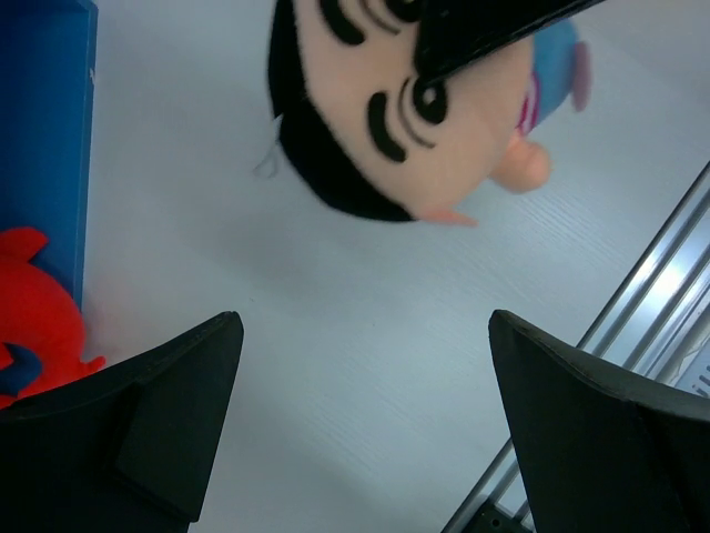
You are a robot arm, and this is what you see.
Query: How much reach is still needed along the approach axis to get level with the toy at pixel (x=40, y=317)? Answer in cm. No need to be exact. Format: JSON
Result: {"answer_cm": 12}
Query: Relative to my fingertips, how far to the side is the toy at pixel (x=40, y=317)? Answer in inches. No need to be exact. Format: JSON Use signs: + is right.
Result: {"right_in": -11}
